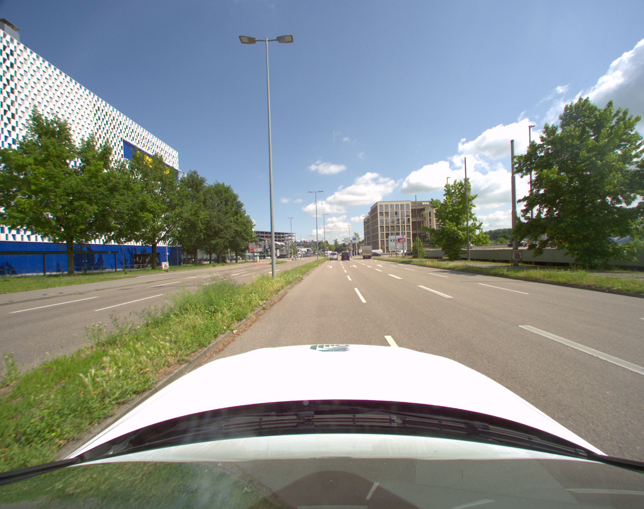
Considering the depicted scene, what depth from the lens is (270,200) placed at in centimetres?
1191

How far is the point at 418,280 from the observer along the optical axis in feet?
42.3

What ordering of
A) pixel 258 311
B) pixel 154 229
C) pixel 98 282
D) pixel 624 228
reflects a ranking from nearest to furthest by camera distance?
pixel 258 311, pixel 624 228, pixel 98 282, pixel 154 229

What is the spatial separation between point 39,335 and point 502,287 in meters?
14.2

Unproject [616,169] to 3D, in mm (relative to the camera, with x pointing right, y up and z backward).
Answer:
(17630, 4999, -14670)

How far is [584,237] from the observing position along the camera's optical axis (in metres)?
14.9

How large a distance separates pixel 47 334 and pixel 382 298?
328 inches

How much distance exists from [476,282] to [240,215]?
5720 cm

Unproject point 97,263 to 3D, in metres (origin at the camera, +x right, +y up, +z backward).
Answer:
(-37.18, -1.71, -39.03)

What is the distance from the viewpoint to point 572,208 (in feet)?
54.2

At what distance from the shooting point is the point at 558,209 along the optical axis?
51.8 feet

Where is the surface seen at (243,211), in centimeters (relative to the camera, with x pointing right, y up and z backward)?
(-2410, 1194, -6994)

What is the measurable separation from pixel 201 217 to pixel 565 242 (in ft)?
131

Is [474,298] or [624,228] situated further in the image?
[624,228]

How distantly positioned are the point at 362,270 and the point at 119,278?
20877 mm

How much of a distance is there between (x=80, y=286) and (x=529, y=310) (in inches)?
939

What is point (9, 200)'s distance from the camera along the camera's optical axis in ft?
65.2

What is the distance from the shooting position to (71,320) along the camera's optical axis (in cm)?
634

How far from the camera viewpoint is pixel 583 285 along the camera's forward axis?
9332 millimetres

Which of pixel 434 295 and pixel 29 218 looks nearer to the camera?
pixel 434 295

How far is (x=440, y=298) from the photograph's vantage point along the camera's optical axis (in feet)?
25.9

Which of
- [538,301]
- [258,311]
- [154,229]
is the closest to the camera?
[258,311]

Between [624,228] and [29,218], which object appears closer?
[624,228]
